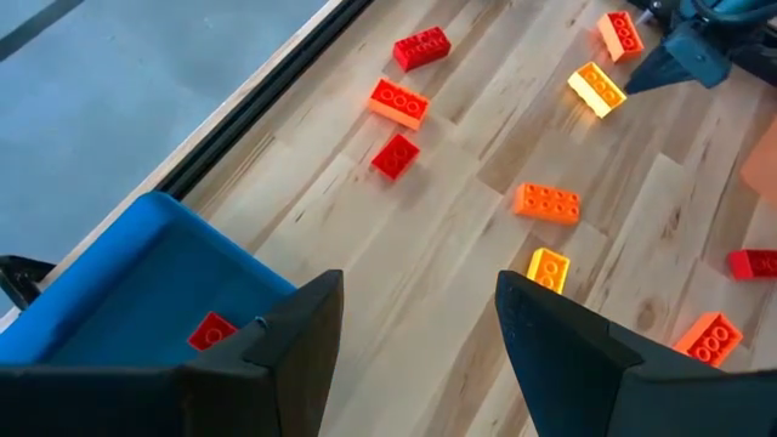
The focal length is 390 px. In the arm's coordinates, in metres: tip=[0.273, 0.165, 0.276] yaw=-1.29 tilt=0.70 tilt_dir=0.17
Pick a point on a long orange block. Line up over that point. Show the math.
Long orange block: pixel (395, 102)
Going straight down, the gripper lands at: (374, 342)
Gap right in the picture ~ 0.018 m
Gap up in the picture ~ 0.257 m
Picture right, in the arm's axes = (cos(yaw), sin(yaw)) = (cos(-1.29), sin(-1.29)) = (0.277, -0.961)
Picture up, in the arm's axes = (-sin(yaw), cos(yaw)) = (0.961, 0.277)
Move = gap right * picture right + gap up * picture up = 0.018 * (0.277, -0.961) + 0.257 * (0.961, 0.277) = (0.252, 0.054) m
New position = tip + move = (0.273, 0.165) + (0.252, 0.054) = (0.525, 0.219) m
Length of the move = sqrt(0.252**2 + 0.054**2) = 0.258 m
Lined up before moving (within 0.02 m)? 0.258 >= 0.02, so no
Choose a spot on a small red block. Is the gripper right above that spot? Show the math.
Small red block: pixel (214, 329)
Going straight down, the gripper lands at: (374, 342)
Gap right in the picture ~ -0.142 m
Gap up in the picture ~ 0.009 m
Picture right, in the arm's axes = (cos(yaw), sin(yaw)) = (cos(-1.29), sin(-1.29)) = (0.277, -0.961)
Picture up, in the arm's axes = (-sin(yaw), cos(yaw)) = (0.961, 0.277)
Move = gap right * picture right + gap up * picture up = -0.142 * (0.277, -0.961) + 0.009 * (0.961, 0.277) = (-0.031, 0.139) m
New position = tip + move = (0.273, 0.165) + (-0.031, 0.139) = (0.242, 0.304) m
Length of the move = sqrt((-0.031)**2 + 0.139**2) = 0.142 m
Lined up (within 0.02 m)? 0.142 >= 0.02, so no
